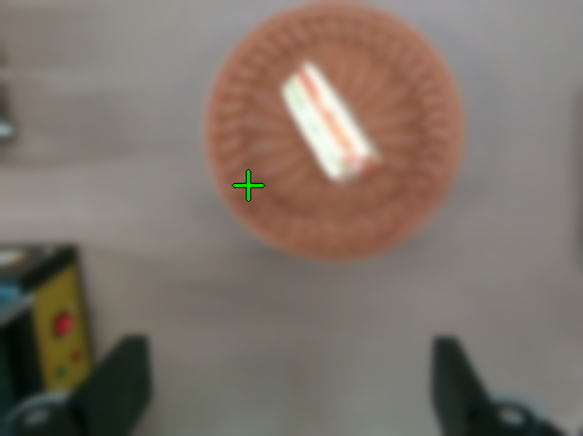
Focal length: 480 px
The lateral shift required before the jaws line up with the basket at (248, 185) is 8.6 cm to the left.
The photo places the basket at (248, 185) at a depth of 58.7 cm.
